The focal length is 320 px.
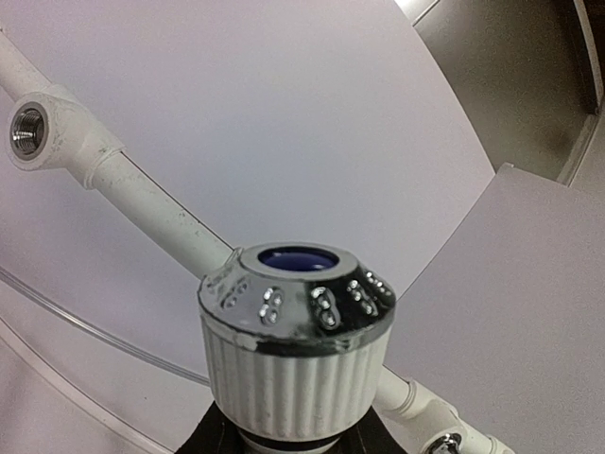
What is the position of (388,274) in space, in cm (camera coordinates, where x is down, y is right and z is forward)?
(13.9, 24.1, 80.4)

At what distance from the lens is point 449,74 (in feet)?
2.31

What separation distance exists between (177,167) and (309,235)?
0.989 ft

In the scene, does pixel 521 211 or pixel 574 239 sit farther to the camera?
pixel 521 211

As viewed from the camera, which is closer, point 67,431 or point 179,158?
point 67,431

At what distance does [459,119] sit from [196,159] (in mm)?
639

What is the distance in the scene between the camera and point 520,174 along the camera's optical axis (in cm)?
76.4

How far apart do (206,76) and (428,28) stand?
54.4 cm

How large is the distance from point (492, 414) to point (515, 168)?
667mm

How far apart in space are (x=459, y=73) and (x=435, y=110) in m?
0.17

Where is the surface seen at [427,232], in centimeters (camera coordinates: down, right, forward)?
(2.9, 35.2, 80.6)

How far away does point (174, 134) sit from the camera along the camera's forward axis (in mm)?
509

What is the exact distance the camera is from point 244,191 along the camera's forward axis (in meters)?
0.59

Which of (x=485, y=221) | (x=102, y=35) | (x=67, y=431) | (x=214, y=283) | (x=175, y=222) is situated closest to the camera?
(x=214, y=283)

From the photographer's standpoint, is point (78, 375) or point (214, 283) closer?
point (214, 283)

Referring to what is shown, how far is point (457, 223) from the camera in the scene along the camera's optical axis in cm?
84.3

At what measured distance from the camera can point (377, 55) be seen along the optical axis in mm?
586

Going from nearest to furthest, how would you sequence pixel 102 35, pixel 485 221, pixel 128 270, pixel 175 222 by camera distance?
1. pixel 175 222
2. pixel 102 35
3. pixel 128 270
4. pixel 485 221

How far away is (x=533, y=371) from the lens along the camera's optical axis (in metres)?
0.49

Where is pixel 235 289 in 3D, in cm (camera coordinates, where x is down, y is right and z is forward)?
(1.4, -1.2, 6.2)

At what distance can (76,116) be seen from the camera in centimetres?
13.0

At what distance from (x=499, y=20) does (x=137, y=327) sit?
4.160 feet

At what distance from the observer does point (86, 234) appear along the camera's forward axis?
497 millimetres
